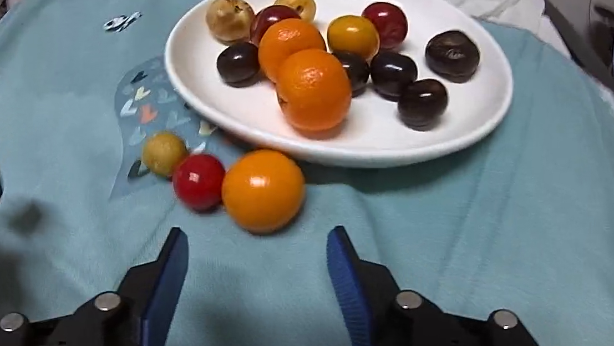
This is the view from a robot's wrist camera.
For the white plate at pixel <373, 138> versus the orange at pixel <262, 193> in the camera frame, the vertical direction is up.
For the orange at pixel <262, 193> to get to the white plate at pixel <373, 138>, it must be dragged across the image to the right.
